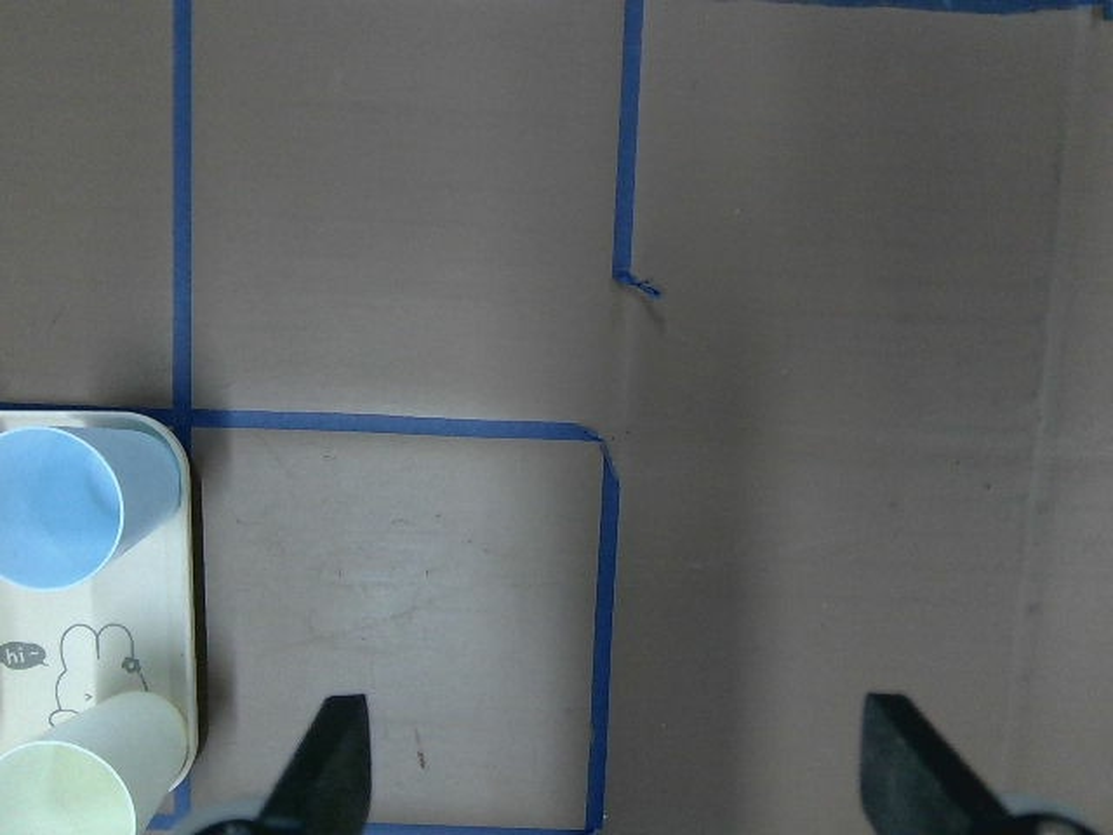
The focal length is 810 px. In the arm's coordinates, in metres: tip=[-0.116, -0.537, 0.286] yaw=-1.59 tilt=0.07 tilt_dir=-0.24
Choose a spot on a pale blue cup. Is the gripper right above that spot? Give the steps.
Pale blue cup: at (87, 491)
Going straight down, the gripper lands at: (579, 500)
Gap right in the image ≈ -0.275 m
Gap up in the image ≈ 0.012 m
Image right, in the arm's axes = (cos(yaw), sin(yaw)) = (cos(-1.59), sin(-1.59)) = (-0.019, -1.000)
Image up, in the arm's axes = (-sin(yaw), cos(yaw)) = (1.000, -0.019)
Move = gap right · image right + gap up · image up = -0.275 · (-0.019, -1.000) + 0.012 · (1.000, -0.019) = (0.017, 0.275) m
New position = tip + move = (-0.116, -0.537) + (0.017, 0.275) = (-0.099, -0.262) m
Distance to move = √(0.017² + 0.275²) = 0.276 m
Lined up (within 0.02 m)? 0.276 ≥ 0.02, so no
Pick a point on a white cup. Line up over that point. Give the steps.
White cup: at (47, 787)
Going straight down, the gripper lands at: (579, 500)
Gap right in the image ≈ -0.289 m
Gap up in the image ≈ -0.144 m
Image right, in the arm's axes = (cos(yaw), sin(yaw)) = (cos(-1.59), sin(-1.59)) = (-0.019, -1.000)
Image up, in the arm's axes = (-sin(yaw), cos(yaw)) = (1.000, -0.019)
Move = gap right · image right + gap up · image up = -0.289 · (-0.019, -1.000) + (-0.144) · (1.000, -0.019) = (-0.139, 0.292) m
New position = tip + move = (-0.116, -0.537) + (-0.139, 0.292) = (-0.255, -0.245) m
Distance to move = √((-0.139)² + 0.292²) = 0.323 m
Lined up to begin with (within 0.02 m)? 0.323 ≥ 0.02, so no
